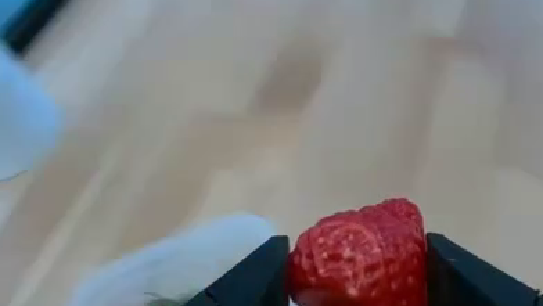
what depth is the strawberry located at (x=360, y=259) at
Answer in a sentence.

Relative to the camera, the strawberry located at (x=360, y=259) sits at a depth of 0.088 meters.

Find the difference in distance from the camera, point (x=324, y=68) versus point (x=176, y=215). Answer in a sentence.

The distance from the camera to point (x=324, y=68) exceeds that to point (x=176, y=215) by 0.056 meters.

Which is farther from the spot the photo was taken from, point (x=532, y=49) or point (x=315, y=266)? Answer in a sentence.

Checking point (x=532, y=49) against point (x=315, y=266), the farther from the camera turns out to be point (x=532, y=49).

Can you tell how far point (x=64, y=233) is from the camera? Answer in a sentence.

The estimated depth of point (x=64, y=233) from the camera is 0.335 meters.

